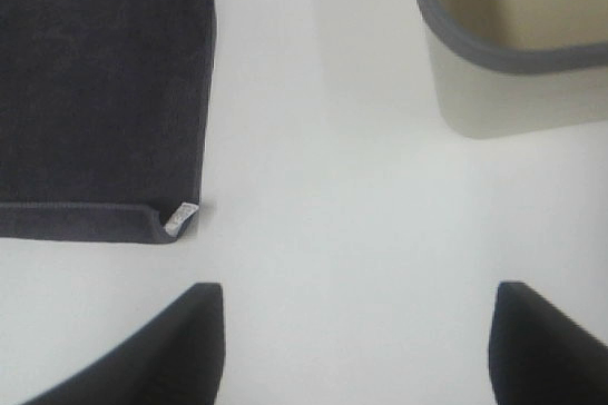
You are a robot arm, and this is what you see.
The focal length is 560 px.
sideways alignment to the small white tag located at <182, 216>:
Left: 13.0 centimeters
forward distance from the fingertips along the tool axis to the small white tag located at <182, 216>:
29.9 centimeters
